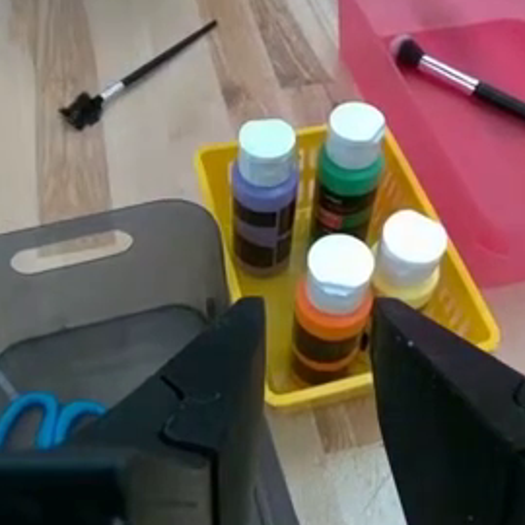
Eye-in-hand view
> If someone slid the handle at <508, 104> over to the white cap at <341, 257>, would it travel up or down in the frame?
down
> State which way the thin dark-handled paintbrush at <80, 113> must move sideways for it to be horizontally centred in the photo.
right
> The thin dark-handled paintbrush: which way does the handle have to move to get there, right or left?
left
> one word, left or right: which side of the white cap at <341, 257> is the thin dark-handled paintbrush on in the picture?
left
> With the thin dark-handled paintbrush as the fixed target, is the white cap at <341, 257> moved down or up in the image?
up
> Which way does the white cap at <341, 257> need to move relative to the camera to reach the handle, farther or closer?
farther
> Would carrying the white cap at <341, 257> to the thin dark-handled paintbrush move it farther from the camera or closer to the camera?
farther
